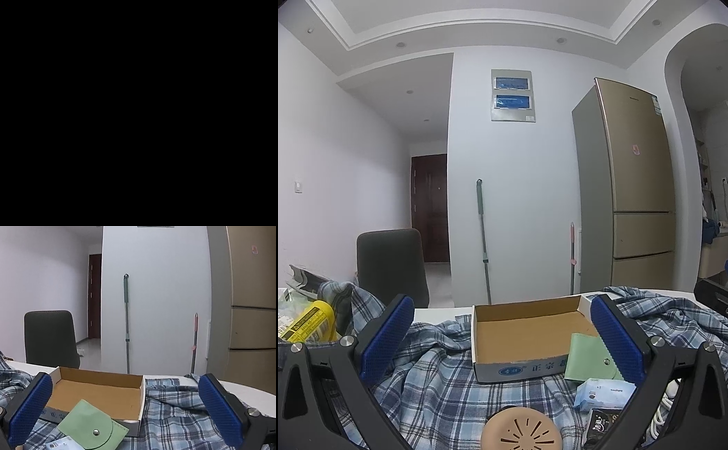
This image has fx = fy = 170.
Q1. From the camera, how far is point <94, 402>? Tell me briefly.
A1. 0.366 m from the camera.

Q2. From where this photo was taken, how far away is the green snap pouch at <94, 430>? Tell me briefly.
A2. Roughly 0.236 m from the viewpoint.

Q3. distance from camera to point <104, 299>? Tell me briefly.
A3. Its depth is about 1.468 m.

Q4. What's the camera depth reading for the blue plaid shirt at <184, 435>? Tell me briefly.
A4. That's 0.270 m.

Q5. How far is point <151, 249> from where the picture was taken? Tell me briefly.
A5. About 1.340 m from the camera.

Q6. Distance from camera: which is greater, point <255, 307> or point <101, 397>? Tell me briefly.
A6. It would be point <255, 307>.

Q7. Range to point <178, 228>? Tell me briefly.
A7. Estimated at 1.268 m.

